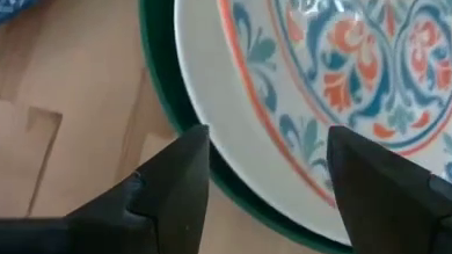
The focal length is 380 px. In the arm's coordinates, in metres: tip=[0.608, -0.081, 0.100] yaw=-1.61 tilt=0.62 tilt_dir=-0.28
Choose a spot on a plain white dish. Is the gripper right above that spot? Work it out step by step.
Plain white dish: at (209, 114)
Spot straight below the gripper: (240, 150)
Gap right in the image ≈ -0.014 m
Gap up in the image ≈ 0.015 m
Image right, in the arm's axes = (cos(yaw), sin(yaw)) = (cos(-1.61), sin(-1.61)) = (-0.039, -0.999)
Image up, in the arm's axes = (-sin(yaw), cos(yaw)) = (0.999, -0.039)
Move = gap right × image right + gap up × image up = -0.014 × (-0.039, -0.999) + 0.015 × (0.999, -0.039) = (0.016, 0.013) m
Target = tip + move = (0.608, -0.081) + (0.016, 0.013) = (0.624, -0.068) m
Distance to move = √(0.016² + 0.013²) = 0.021 m
Lined up (within 0.02 m)? 0.021 ≥ 0.02, so no
